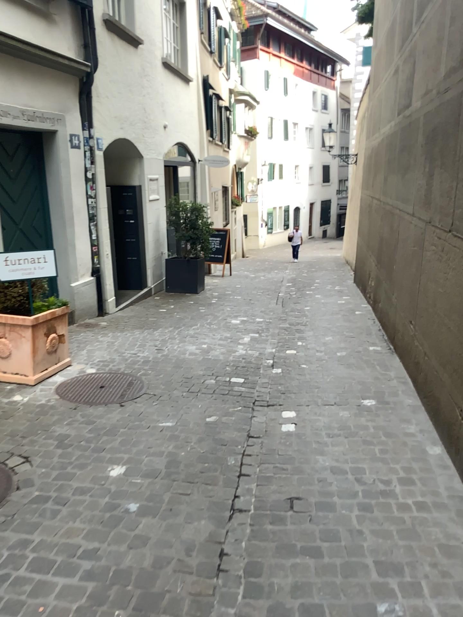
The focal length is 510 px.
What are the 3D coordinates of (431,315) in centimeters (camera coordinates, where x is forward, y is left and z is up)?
(364, -143, -10)

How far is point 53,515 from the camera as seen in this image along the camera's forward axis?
2393 mm

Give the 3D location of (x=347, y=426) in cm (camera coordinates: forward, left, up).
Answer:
(336, -77, -82)

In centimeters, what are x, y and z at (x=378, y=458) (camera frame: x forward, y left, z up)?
(292, -85, -89)

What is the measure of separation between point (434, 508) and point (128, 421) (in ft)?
6.42

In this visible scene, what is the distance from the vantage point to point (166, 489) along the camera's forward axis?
2637mm

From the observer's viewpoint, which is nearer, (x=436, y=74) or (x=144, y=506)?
(x=144, y=506)

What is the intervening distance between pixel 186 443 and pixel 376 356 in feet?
7.77

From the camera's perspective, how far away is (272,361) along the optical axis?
4.76 meters

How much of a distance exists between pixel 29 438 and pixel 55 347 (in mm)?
1297

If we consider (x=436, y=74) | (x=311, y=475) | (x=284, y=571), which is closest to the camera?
(x=284, y=571)

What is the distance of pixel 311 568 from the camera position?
2057 mm

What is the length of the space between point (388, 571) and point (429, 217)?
8.67 feet

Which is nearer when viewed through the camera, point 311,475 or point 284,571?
point 284,571

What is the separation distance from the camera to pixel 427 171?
395cm

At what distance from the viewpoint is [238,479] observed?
275 cm

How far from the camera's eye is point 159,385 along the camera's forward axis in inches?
164

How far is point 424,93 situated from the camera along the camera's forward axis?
3.91m

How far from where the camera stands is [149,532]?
229cm

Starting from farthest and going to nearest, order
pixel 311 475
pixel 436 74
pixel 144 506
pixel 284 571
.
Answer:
pixel 436 74
pixel 311 475
pixel 144 506
pixel 284 571

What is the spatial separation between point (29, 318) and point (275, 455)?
7.52 ft

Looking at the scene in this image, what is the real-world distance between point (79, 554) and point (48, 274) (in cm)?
254
